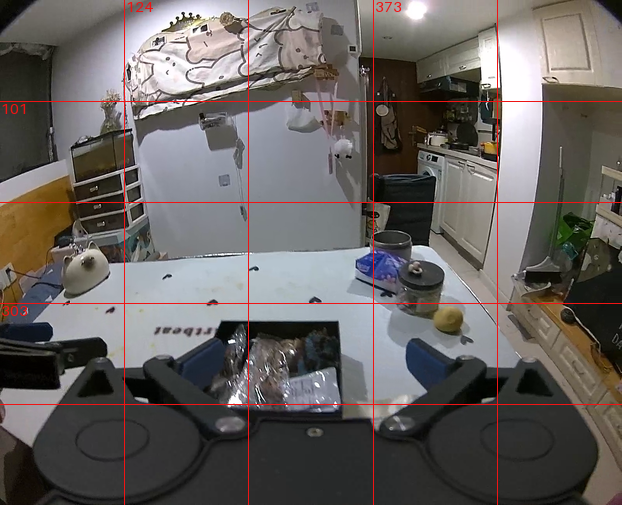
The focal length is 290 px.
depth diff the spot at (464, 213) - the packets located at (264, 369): 72.7 inches
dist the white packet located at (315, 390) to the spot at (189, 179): 51.0 inches
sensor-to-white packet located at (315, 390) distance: 13.4 inches
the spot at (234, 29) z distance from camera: 37.0 inches
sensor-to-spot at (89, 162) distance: 40.1 inches
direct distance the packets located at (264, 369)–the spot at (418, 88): 139.8 inches
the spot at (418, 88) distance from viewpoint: 109.7 inches
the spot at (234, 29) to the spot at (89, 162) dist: 36.9 inches
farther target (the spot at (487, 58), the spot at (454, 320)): the spot at (487, 58)
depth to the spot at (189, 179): 51.2 inches
